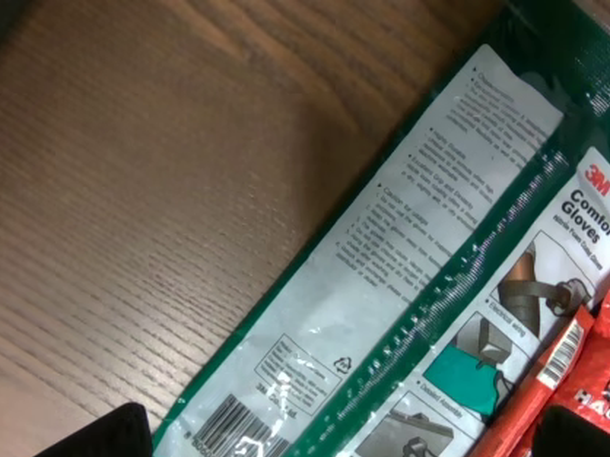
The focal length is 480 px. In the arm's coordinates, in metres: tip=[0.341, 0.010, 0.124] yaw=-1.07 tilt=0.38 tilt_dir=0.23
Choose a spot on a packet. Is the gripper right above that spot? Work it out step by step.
Packet: pixel (555, 168)
Where the gripper would land: (309, 316)
Gap right in the picture ≈ 0.111 m
Gap up in the picture ≈ 0.067 m
Picture right, in the arm's axes = (cos(yaw), sin(yaw)) = (cos(-1.07), sin(-1.07)) = (0.480, -0.877)
Picture up, in the arm's axes = (-sin(yaw), cos(yaw)) = (0.877, 0.480)
Move = gap right * picture right + gap up * picture up = 0.111 * (0.480, -0.877) + 0.067 * (0.877, 0.480) = (0.112, -0.065) m
Target = tip + move = (0.341, 0.010) + (0.112, -0.065) = (0.453, -0.055) m
Length of the move = sqrt(0.112^2 + (-0.065)^2) = 0.129 m
Lined up (within 0.02 m)? 0.129 >= 0.02, so no
